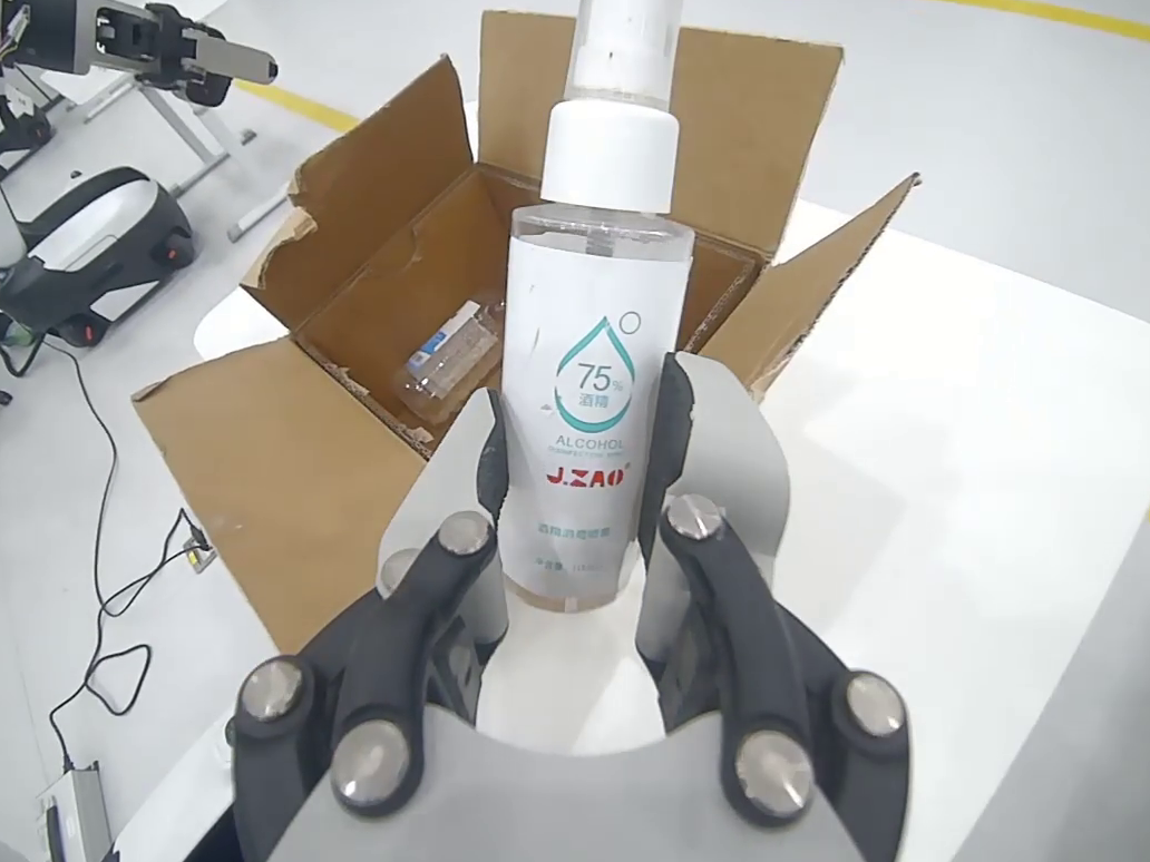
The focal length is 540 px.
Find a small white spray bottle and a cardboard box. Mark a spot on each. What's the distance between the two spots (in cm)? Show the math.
Small white spray bottle: at (597, 273), depth ≈ 10.6 cm
Cardboard box: at (290, 444), depth ≈ 33.7 cm
Gap in the image plane ≈ 20.1 cm
Depth gap = 33.7 − 10.6 = 23.1 cm
Total distance = √(gap in the image plane² + depth gap²) = √(20.1² + 23.1²) = 30.6 cm
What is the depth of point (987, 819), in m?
0.711
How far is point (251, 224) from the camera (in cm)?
201.3
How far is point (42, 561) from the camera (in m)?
1.399
